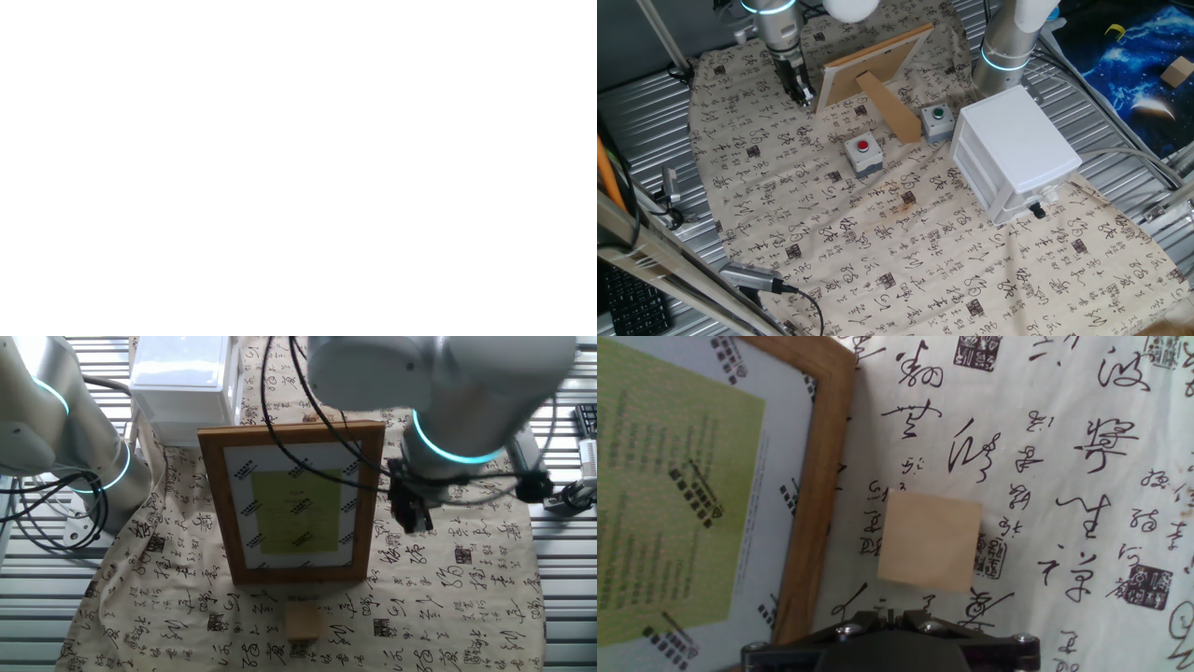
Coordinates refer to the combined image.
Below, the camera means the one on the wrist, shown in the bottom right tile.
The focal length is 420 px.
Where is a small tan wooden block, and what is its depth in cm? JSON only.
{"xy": [929, 541], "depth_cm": 28.1}
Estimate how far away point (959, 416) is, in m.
0.336
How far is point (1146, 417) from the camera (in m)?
0.326
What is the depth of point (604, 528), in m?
0.199
